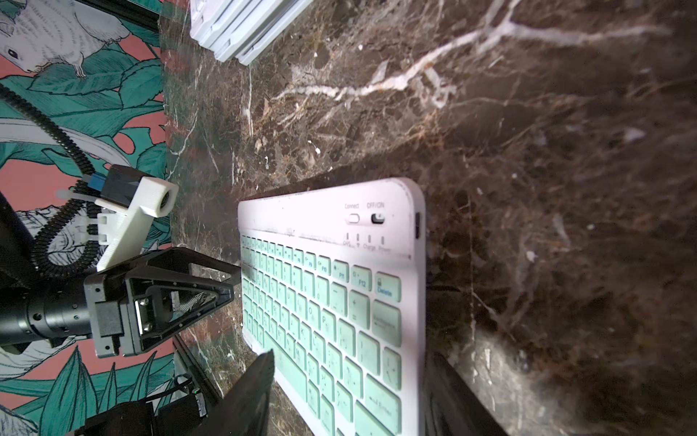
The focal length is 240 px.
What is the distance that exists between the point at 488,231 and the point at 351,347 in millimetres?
78

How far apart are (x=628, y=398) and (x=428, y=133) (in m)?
0.113

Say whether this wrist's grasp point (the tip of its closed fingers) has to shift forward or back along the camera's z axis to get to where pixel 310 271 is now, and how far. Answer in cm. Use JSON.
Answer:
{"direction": "forward", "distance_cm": 5.2}

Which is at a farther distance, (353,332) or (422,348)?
(353,332)

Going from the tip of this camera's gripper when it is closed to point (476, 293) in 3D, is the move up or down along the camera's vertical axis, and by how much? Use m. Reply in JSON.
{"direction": "up", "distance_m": 0.022}

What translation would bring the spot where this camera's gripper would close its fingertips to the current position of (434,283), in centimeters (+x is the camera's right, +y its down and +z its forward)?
(4.4, -2.3, 2.6)

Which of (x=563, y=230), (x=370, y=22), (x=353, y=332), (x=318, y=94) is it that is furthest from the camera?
(x=318, y=94)

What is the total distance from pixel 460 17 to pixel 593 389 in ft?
0.470

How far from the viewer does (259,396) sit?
8.0 centimetres

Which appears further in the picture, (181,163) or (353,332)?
(181,163)

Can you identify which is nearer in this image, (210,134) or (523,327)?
(523,327)

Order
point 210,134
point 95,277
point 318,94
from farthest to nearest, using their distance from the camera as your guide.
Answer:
1. point 210,134
2. point 95,277
3. point 318,94

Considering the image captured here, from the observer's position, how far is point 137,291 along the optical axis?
0.202 m

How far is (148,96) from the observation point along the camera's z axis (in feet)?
1.991

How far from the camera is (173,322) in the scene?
0.700 ft

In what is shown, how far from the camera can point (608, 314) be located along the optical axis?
0.080 metres

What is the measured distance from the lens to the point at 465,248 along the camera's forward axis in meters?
0.110

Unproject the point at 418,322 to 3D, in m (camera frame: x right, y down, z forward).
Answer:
(0.026, 0.033, 0.088)

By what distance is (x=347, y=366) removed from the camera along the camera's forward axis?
118 millimetres

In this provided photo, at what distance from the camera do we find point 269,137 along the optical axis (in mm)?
231

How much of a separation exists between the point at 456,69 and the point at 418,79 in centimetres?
1.9

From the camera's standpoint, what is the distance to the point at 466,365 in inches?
4.43

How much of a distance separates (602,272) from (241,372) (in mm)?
356

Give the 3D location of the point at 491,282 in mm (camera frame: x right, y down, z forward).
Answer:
(62, 23, 103)

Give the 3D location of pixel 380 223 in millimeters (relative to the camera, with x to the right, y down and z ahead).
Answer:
(15, 0, 100)

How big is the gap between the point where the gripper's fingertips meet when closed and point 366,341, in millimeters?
15

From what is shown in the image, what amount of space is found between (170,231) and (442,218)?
2.375 feet
